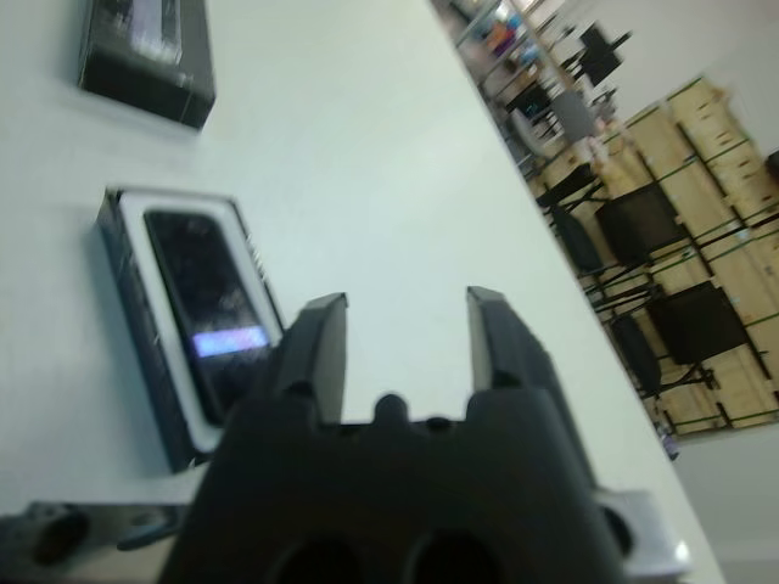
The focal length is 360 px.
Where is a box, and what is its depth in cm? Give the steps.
Position in the image: (144, 48)
Opposite edges: (80, 64), (211, 64)
Size in pixels = 211 - 80 = 131 px
Physical size: about 5.8 cm
Distance = focal length * physical size / size in pixels = 360 * 5.8 / 131 = 15.9 cm
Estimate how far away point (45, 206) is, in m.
0.132
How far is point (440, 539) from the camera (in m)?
0.046
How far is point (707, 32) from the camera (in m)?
3.132
